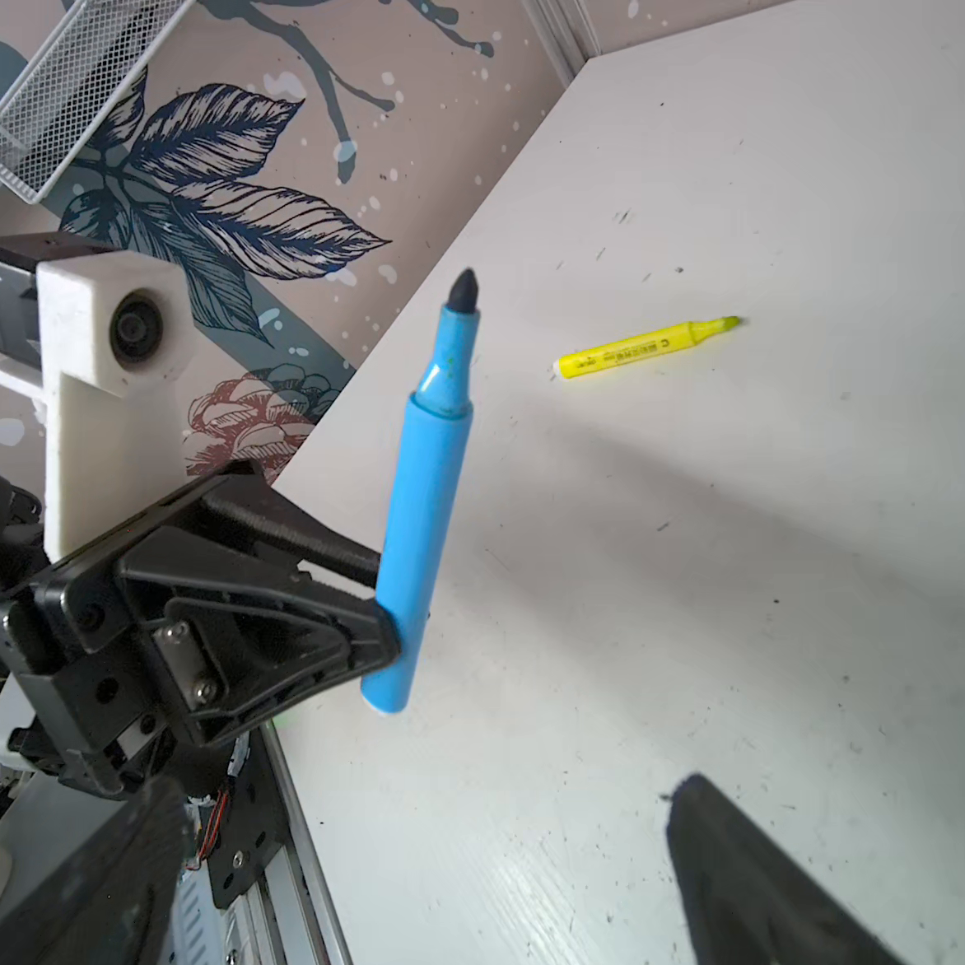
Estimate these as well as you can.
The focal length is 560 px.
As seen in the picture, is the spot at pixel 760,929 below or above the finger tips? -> below
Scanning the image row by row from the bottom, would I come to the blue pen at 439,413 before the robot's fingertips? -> no
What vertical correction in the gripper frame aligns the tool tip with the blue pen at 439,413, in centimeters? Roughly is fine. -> up 5 cm
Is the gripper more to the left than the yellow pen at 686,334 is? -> yes
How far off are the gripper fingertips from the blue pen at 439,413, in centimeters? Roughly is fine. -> 7 cm
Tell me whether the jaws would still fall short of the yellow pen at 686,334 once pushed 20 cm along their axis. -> yes
